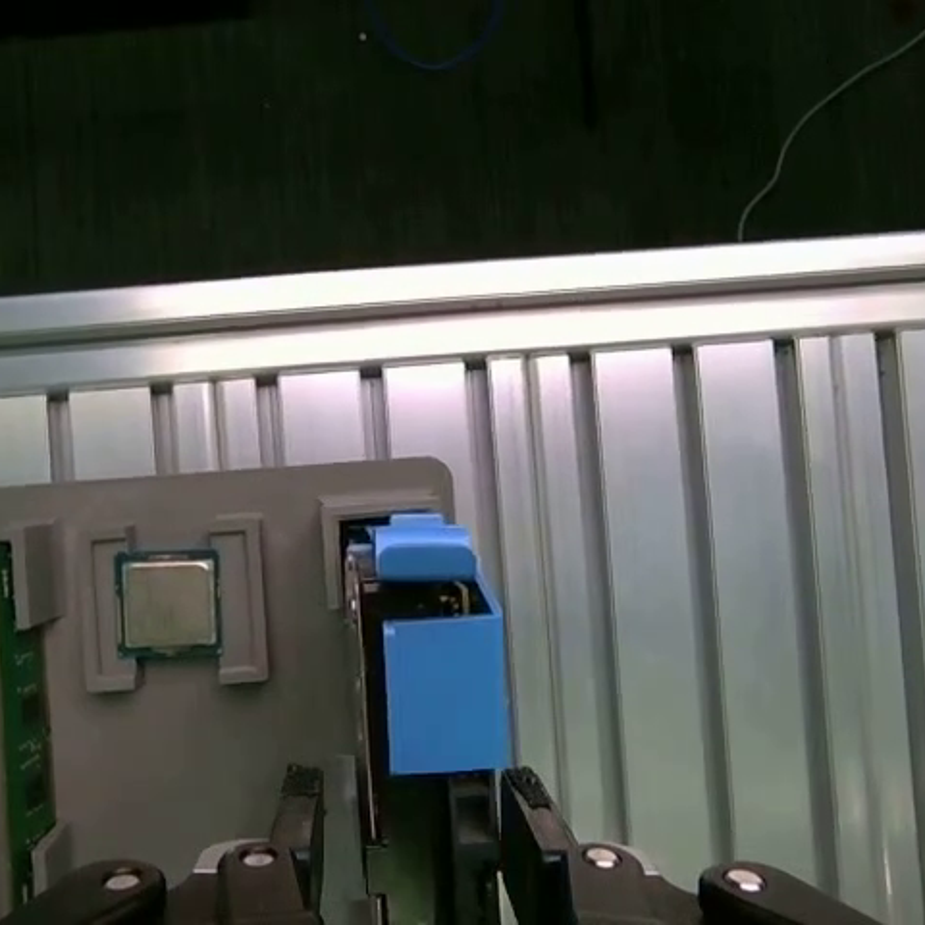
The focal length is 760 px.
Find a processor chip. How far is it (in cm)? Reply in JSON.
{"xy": [164, 588], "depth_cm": 26.4}
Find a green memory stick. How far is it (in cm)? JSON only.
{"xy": [20, 646], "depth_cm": 26.0}
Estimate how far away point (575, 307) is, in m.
0.291
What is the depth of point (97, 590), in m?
0.268
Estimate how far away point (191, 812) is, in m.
0.276
